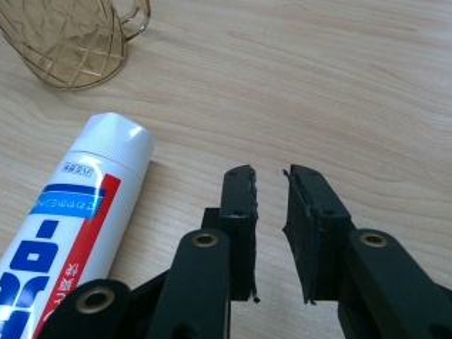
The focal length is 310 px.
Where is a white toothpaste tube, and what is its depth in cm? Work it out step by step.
Position in the image: (60, 252)
Edges: (26, 220), (108, 272)
Span in the image = √((108 − 26)² + (272 − 220)²) = 97 px
Physical span ≈ 4.1 cm
Distance = focal length × physical span ÷ span in the image = 310 × 4.1 ÷ 97 = 13.1 cm
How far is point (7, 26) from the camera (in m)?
0.185
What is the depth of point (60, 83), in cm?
21.6
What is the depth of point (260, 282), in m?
0.146
